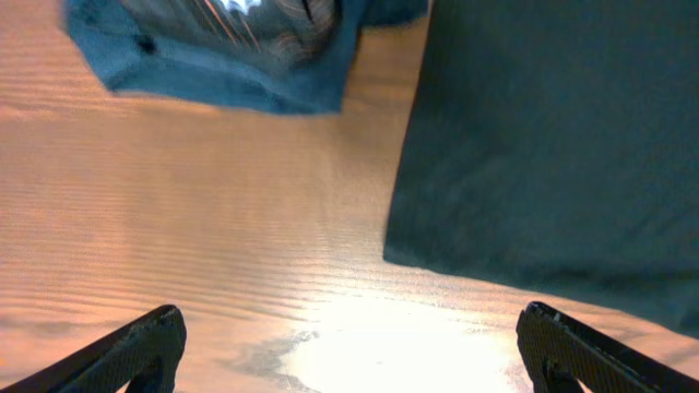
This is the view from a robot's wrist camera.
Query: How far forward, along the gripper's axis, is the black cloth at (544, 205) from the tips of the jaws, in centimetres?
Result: 17.9 centimetres.
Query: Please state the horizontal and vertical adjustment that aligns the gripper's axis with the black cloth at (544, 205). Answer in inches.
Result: Right by 6.0 inches, down by 2.3 inches.
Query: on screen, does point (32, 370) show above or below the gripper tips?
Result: Below.
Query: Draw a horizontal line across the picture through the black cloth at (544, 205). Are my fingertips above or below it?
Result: Below.
